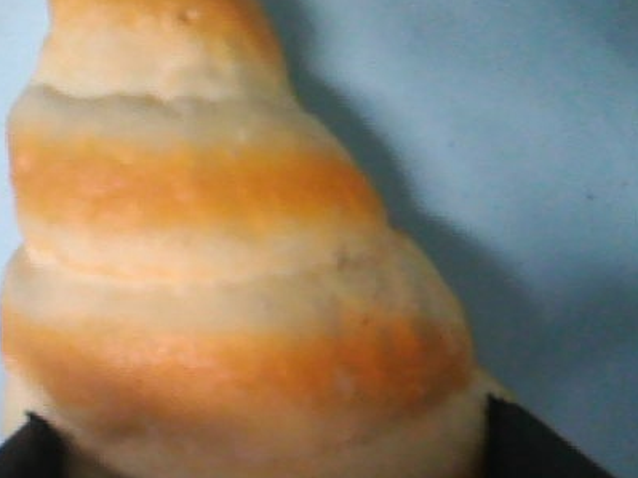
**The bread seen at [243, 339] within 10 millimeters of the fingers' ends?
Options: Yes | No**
No

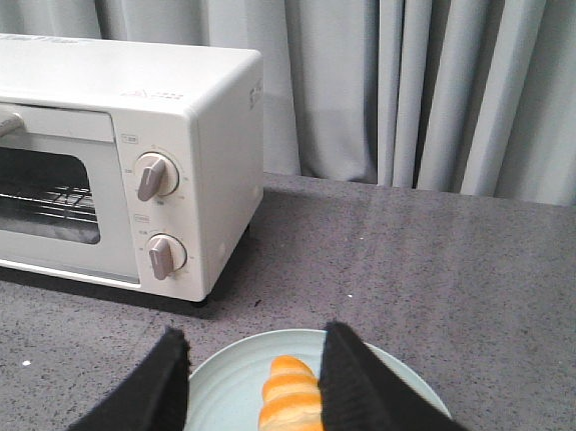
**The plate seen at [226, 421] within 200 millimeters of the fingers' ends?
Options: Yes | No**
No

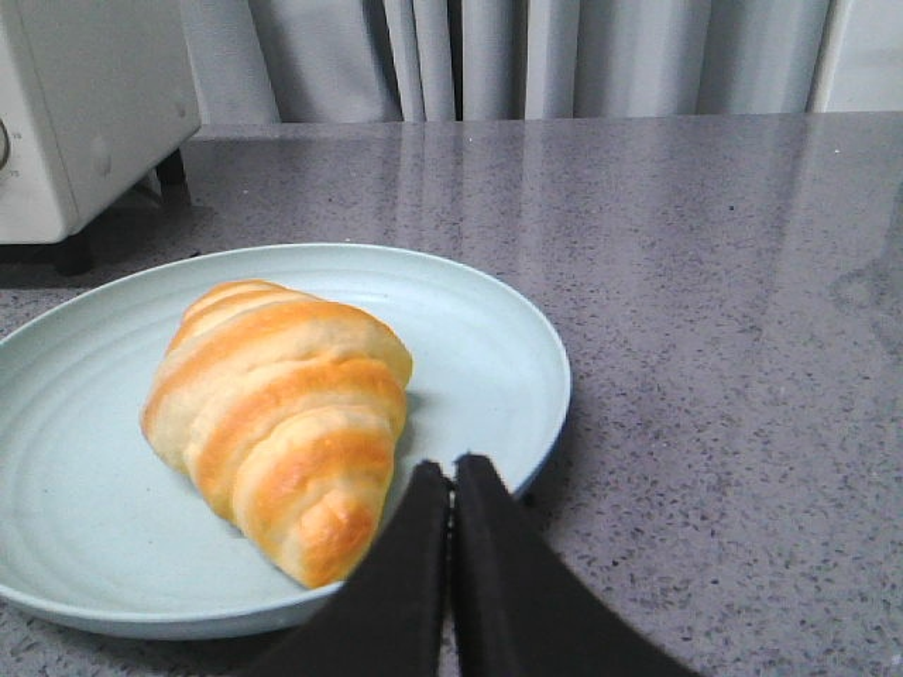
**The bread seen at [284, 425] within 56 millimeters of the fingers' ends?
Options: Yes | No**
No

